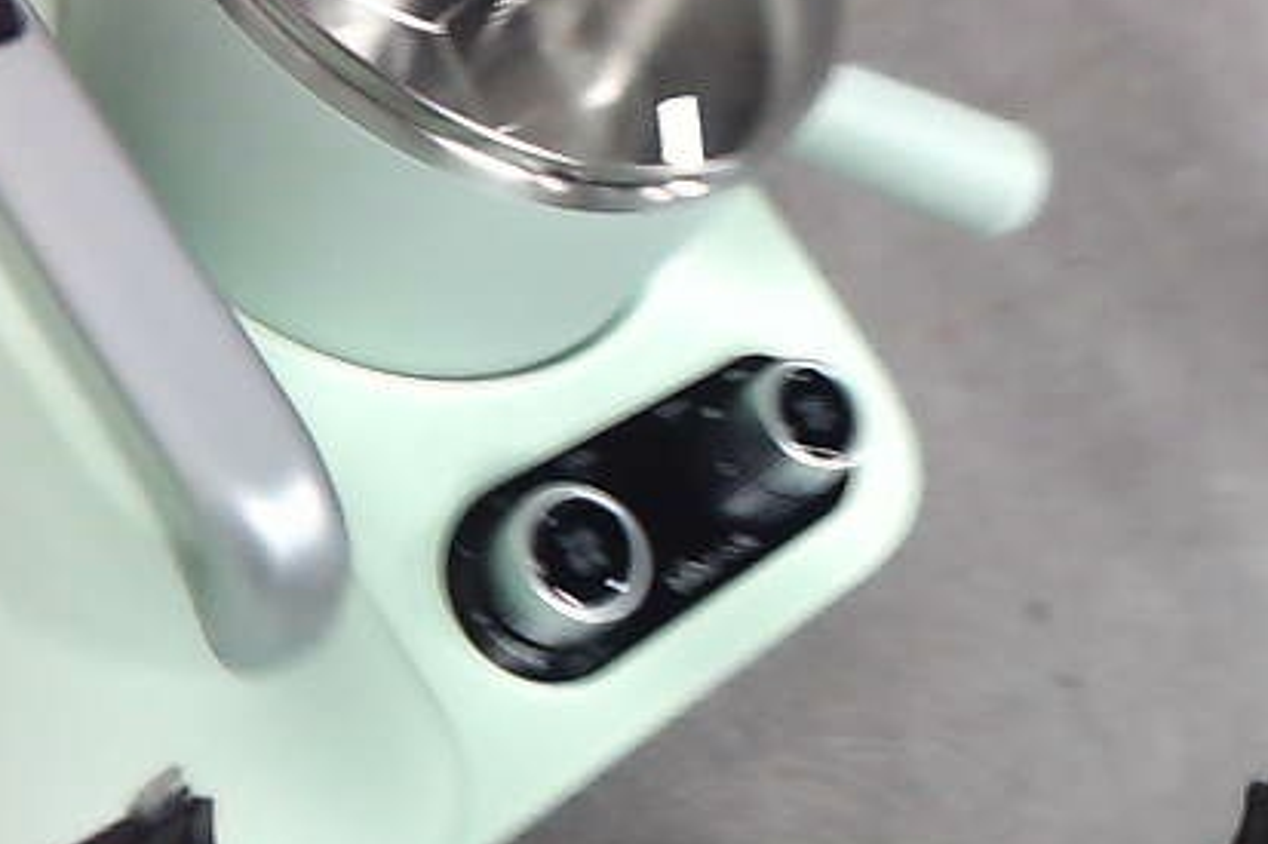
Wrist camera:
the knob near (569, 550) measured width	3.7 cm
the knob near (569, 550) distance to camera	31.4 cm
